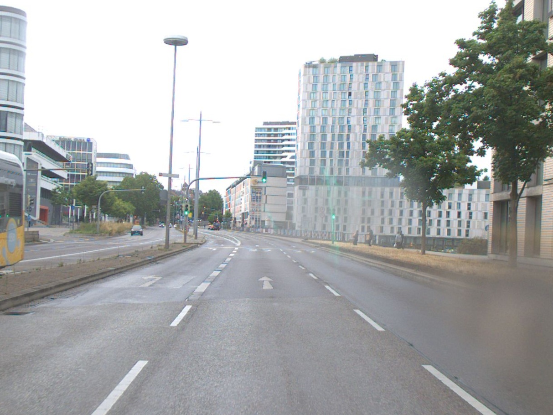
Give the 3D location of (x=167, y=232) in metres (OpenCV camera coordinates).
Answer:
(-6.62, 1.45, 44.46)

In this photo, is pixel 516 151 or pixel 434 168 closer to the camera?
pixel 516 151

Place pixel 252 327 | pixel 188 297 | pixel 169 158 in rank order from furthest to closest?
pixel 169 158 → pixel 188 297 → pixel 252 327

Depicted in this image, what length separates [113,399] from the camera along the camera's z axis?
6629 mm

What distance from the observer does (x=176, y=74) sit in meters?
44.9

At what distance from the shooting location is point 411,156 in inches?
1818

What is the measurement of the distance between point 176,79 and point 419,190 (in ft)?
52.3

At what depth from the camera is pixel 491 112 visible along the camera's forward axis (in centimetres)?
2697

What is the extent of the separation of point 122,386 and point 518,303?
33.1 ft

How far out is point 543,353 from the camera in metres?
9.51

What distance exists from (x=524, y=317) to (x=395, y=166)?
31.3 meters

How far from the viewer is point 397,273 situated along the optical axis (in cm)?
2754

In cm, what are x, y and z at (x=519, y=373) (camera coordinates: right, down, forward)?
(275, 178, 827)

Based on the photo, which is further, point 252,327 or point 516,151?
point 516,151

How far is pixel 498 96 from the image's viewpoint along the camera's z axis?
25690 mm

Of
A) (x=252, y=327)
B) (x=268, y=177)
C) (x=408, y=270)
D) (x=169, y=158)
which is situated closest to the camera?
(x=252, y=327)

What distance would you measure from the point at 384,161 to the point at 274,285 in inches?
994

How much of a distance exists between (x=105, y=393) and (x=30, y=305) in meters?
7.75

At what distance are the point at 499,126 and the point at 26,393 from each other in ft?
83.6

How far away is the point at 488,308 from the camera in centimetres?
1504

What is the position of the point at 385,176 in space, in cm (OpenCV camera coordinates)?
(671, -182, 4540)

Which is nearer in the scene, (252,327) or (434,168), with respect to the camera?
(252,327)

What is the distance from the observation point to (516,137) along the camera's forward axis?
2680 centimetres
